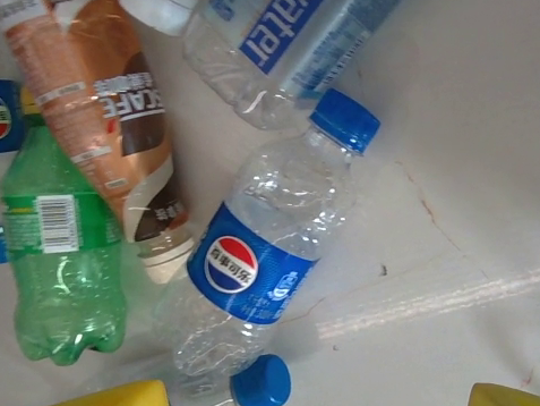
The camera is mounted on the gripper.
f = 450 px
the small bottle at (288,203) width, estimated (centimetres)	5.2
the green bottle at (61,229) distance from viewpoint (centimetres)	24.1
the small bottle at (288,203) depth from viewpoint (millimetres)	199
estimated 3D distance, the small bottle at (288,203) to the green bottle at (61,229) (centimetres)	13.3
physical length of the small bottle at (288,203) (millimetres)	155
